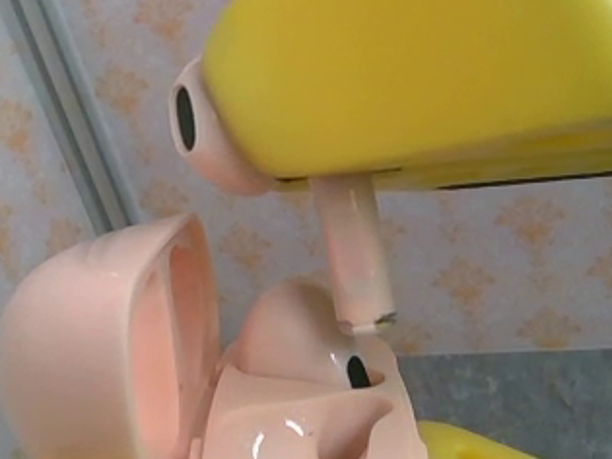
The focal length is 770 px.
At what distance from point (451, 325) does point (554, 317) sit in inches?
3.85

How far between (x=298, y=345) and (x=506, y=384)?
603 mm

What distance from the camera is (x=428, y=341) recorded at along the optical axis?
778 mm

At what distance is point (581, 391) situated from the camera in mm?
615

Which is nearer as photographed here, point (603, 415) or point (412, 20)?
point (412, 20)

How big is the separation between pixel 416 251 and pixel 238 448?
674mm

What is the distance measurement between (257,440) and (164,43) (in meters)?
0.66

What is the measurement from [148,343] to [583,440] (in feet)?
1.87

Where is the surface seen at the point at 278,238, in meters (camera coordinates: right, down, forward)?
(-0.027, 0.008, 0.764)

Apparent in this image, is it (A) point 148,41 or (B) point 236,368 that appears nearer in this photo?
(B) point 236,368

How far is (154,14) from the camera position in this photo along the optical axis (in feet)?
2.21

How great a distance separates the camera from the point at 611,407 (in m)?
0.59

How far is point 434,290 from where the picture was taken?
0.75 meters

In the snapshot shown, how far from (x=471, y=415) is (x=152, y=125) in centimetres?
39.2

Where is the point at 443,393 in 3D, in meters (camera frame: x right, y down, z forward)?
(0.117, 0.138, 0.657)

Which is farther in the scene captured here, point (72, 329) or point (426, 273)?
point (426, 273)

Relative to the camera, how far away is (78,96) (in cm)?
72.4

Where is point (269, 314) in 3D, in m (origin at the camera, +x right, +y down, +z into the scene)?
(-0.004, 0.009, 0.082)

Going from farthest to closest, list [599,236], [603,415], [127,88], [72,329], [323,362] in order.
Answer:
[127,88], [599,236], [603,415], [323,362], [72,329]

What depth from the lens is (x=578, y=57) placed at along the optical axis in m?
0.06

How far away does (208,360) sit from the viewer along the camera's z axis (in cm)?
8.6

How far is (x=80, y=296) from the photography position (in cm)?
6.1

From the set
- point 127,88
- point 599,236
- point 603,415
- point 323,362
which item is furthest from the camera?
point 127,88
